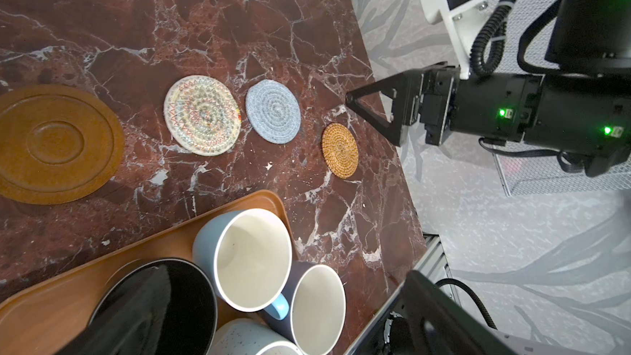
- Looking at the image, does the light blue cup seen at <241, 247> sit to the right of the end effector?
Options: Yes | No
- No
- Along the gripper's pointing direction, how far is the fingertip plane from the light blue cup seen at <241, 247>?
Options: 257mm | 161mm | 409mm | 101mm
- 161mm
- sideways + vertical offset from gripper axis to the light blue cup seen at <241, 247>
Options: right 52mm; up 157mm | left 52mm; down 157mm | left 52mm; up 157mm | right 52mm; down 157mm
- left 52mm; down 157mm
